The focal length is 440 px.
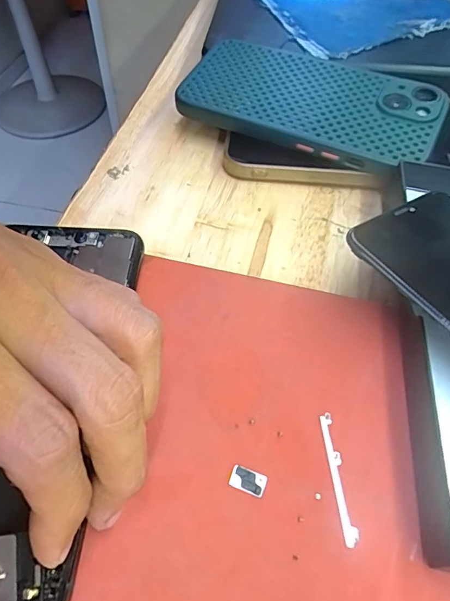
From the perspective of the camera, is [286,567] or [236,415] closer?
[286,567]

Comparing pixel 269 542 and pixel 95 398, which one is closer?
pixel 95 398

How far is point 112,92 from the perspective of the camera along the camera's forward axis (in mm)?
887

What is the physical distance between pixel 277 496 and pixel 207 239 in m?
0.127

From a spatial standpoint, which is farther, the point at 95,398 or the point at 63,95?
the point at 63,95

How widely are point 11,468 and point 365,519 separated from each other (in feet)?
0.363

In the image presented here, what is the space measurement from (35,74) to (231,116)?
144.4 centimetres

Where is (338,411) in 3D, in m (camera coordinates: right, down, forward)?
(0.042, 0.041, 0.166)

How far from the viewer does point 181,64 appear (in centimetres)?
32.4

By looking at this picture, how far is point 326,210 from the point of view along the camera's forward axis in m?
0.238

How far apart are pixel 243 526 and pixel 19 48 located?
1.652 m

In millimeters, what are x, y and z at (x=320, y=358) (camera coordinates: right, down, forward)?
(39, 23, 180)

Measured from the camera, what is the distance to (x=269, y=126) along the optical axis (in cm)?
24.7

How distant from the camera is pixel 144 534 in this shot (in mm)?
140

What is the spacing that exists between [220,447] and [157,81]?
10.36 inches

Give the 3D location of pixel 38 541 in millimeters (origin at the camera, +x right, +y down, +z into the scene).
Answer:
(-50, 65, 116)

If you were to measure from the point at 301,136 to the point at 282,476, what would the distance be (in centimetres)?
17.6

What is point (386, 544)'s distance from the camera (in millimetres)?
142

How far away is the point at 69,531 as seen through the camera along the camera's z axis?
117 millimetres

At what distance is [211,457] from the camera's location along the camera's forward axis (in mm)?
155

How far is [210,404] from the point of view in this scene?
16.7cm

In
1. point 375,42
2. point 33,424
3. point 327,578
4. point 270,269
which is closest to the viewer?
point 33,424

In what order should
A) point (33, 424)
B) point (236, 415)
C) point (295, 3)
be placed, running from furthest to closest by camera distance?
point (295, 3), point (236, 415), point (33, 424)
